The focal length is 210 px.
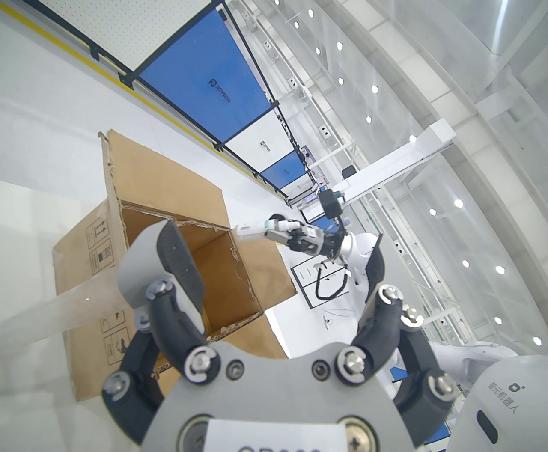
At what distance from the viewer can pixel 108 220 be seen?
257mm

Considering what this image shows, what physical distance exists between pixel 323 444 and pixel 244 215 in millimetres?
2775

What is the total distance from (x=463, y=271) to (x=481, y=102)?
4628 mm

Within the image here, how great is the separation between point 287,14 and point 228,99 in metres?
7.396

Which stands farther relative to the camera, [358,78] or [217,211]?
[358,78]

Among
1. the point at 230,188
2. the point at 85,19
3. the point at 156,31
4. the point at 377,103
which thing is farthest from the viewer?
the point at 377,103

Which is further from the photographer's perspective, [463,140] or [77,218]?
[463,140]

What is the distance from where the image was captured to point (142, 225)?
1.143ft

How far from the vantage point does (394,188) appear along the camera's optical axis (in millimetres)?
6852

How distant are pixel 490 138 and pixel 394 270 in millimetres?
6526

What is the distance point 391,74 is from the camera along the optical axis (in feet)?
16.648

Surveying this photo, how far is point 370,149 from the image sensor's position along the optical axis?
6.703 m

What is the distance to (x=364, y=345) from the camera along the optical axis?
0.214 ft

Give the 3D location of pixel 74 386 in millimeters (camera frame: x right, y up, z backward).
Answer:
(-267, -211, -241)

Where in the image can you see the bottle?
(252, 230)

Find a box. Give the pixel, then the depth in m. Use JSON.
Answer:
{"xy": [274, 253], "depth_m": 0.602}

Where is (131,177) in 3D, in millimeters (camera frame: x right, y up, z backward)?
(-231, 78, -315)

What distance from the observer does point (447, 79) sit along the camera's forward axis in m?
4.304

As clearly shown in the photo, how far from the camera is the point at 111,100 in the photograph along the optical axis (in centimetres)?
149.6
